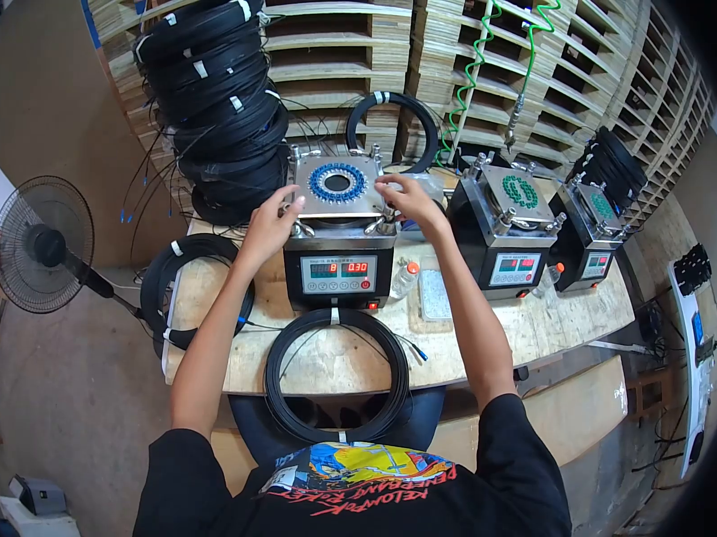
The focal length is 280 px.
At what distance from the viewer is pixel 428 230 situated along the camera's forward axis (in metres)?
0.42

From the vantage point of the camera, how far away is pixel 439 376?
61.7 centimetres

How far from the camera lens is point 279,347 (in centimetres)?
56.9

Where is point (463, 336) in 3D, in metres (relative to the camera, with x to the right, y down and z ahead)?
(0.162, 0.103, 0.389)

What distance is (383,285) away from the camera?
58.6 centimetres

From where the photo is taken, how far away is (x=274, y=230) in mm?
401

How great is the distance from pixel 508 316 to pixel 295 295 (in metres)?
0.59

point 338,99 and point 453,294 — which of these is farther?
point 338,99

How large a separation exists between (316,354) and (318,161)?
0.44m

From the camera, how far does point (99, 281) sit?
77.5 centimetres

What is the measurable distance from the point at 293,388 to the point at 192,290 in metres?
0.38

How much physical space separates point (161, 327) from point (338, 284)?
0.47 metres

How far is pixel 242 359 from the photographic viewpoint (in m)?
0.58

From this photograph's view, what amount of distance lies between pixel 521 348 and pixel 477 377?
42.0 cm

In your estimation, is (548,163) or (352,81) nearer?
(352,81)

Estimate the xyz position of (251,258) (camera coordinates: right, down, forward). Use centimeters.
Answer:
(-15.4, -1.4, 37.6)

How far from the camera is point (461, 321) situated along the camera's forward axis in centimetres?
38.8

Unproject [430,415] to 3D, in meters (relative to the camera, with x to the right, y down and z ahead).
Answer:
(0.196, 0.379, 0.627)

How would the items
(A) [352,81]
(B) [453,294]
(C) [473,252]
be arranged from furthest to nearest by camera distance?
(A) [352,81], (C) [473,252], (B) [453,294]

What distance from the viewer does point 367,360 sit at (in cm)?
61.9

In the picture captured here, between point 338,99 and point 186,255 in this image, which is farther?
point 338,99

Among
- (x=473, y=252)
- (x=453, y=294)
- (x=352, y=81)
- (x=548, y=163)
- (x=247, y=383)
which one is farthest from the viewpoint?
(x=548, y=163)

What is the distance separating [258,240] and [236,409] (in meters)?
0.48
